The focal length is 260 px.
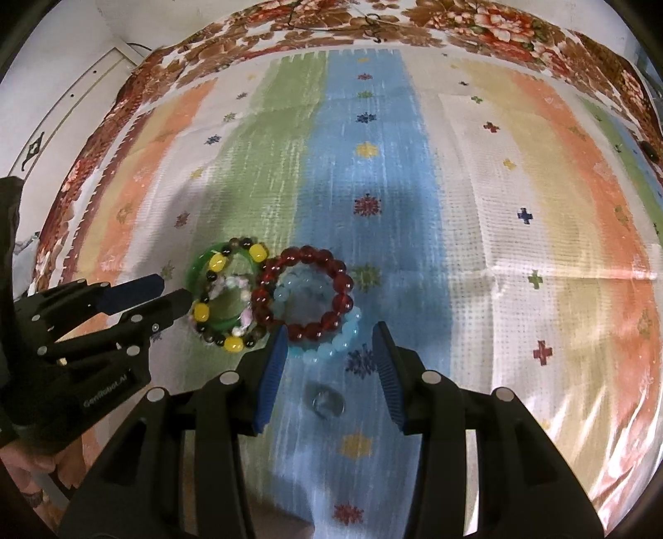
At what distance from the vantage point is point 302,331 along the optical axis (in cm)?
16.3

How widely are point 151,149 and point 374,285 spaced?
0.413 metres

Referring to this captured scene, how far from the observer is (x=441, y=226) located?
0.182m

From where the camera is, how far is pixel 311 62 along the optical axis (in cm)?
31.9

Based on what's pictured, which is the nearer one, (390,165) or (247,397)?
(247,397)

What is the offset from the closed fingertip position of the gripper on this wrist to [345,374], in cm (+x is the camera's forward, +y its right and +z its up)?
(2.9, 0.9, -3.3)

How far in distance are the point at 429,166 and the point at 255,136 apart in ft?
0.637

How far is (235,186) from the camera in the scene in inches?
9.21

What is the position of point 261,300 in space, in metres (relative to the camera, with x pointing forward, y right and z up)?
(0.174, -0.049, -0.023)

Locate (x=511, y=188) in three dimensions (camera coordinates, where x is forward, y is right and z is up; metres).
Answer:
(0.182, 0.165, 0.073)

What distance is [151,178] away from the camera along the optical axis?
0.275m

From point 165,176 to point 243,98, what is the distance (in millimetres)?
165

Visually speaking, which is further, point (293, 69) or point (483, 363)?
point (293, 69)

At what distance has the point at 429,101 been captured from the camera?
0.785 ft

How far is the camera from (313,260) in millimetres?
185

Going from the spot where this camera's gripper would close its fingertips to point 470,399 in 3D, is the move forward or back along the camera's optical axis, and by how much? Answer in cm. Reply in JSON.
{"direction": "back", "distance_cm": 6.6}

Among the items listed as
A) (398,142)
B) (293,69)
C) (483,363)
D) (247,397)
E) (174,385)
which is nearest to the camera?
(247,397)

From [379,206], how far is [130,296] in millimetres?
200

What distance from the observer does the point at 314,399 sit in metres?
0.155

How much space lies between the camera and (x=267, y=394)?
7.6 centimetres

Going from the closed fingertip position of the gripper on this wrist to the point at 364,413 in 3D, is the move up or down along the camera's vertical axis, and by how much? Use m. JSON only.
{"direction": "down", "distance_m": 0.058}

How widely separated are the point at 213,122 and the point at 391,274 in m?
0.324

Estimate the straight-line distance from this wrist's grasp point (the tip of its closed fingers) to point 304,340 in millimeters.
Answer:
41

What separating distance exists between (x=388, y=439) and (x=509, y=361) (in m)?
0.099

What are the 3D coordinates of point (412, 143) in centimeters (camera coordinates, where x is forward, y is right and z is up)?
(21.5, 7.8, 12.0)

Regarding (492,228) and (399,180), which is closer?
(492,228)

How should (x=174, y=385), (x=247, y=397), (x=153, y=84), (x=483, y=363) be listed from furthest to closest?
(x=153, y=84)
(x=174, y=385)
(x=483, y=363)
(x=247, y=397)
